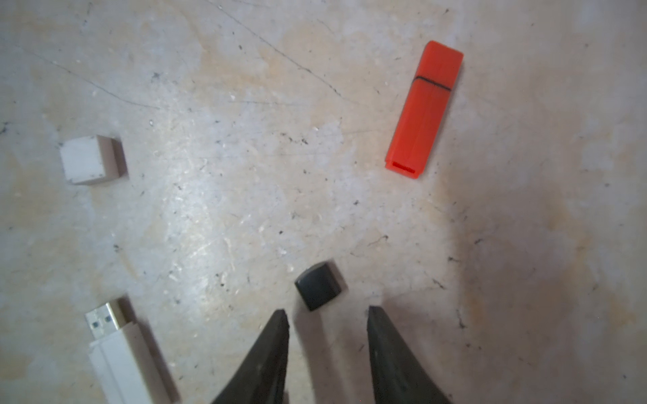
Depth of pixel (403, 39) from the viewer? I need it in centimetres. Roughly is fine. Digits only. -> 11
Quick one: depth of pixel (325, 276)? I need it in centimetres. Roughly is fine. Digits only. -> 10
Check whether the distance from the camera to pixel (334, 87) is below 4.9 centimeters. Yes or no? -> No
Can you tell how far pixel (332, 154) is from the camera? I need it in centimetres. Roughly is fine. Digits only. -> 11
